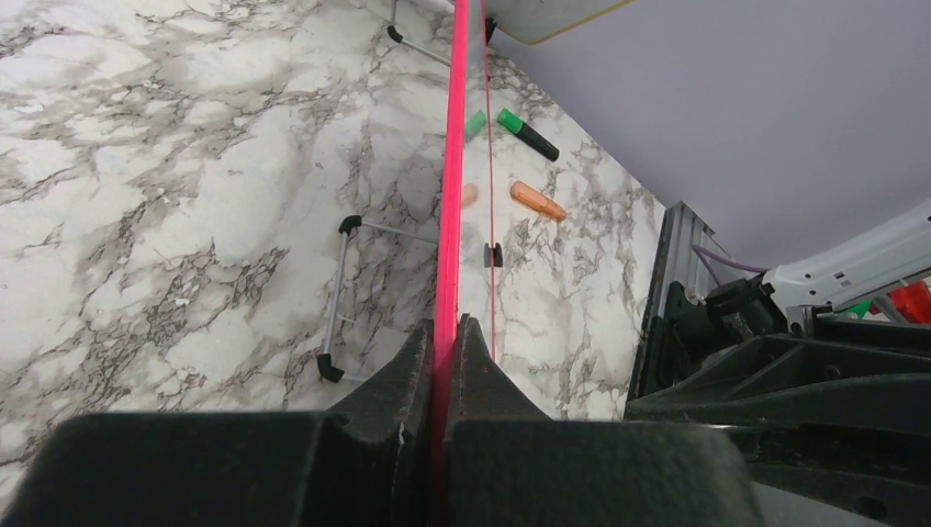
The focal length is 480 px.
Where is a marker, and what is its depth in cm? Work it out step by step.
Position in the image: (508, 120)
Edge pixels: (499, 113), (556, 157)
Size in the image = √((556 - 499)² + (157 - 113)²) = 72 px
Actual size ≈ 10.5 cm
Distance = focal length × actual size / size in the image = 480 × 10.5 / 72 = 70.0 cm
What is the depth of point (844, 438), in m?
0.18
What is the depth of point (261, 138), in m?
0.43
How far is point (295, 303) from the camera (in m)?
0.38
